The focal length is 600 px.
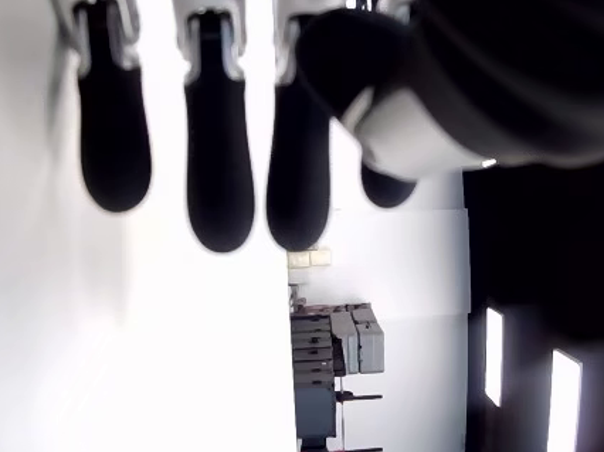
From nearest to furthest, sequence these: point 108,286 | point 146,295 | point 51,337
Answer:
point 51,337
point 108,286
point 146,295

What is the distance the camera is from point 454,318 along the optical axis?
11.248 ft

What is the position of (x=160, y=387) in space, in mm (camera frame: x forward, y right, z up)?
(152, -38, -43)

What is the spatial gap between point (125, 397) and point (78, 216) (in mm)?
45

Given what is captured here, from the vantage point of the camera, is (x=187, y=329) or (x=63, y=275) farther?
(x=187, y=329)

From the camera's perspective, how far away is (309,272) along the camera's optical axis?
136.08 inches

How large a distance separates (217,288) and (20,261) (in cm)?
17.5

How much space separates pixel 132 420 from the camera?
0.126m

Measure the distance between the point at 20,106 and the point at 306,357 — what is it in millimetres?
2961

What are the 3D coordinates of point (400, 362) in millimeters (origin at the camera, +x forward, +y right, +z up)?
(3442, 587, -809)

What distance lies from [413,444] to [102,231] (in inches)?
145.04

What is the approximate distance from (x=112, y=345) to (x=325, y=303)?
11.072 ft

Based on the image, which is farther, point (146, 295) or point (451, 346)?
point (451, 346)

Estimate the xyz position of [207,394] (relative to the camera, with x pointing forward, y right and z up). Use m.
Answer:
(0.219, -0.036, -0.064)

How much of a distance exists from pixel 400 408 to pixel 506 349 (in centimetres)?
74.3

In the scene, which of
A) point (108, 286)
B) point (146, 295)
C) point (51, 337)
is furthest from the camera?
point (146, 295)

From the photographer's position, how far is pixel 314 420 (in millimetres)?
2885

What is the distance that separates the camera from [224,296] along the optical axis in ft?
0.874

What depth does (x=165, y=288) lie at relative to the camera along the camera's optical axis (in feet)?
0.533

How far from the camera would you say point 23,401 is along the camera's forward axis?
0.075 meters

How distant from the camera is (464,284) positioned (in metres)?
3.409

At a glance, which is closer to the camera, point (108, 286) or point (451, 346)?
point (108, 286)

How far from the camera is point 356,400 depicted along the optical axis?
3433 millimetres
